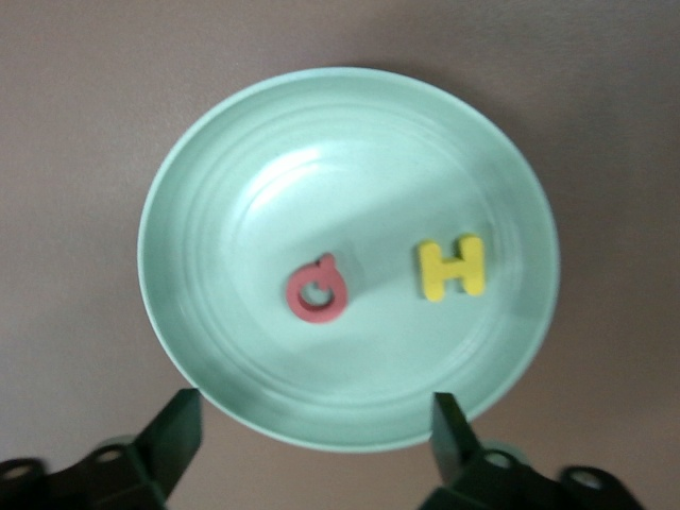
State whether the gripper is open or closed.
Open
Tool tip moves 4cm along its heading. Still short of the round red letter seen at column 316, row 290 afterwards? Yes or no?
Yes
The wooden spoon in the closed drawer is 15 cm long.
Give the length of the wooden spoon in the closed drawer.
The wooden spoon is 15 cm long.
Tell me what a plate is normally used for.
Serving or holding food
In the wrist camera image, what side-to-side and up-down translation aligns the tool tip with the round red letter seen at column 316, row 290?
Slide 0.4cm left and 4.1cm up.
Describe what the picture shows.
A pale green plate holding a red letter and a yellow letter H sits on a brownish surface, with two dark gripper fingers at the bottom edge.
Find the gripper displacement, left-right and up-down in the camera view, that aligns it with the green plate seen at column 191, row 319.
It needs 7.3cm left and 2.4cm up.
